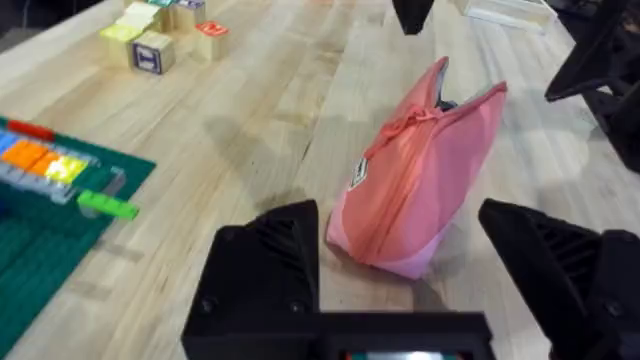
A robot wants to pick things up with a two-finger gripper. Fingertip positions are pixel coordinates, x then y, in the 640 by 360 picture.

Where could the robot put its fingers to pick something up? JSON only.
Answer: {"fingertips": [[176, 48], [244, 48]]}

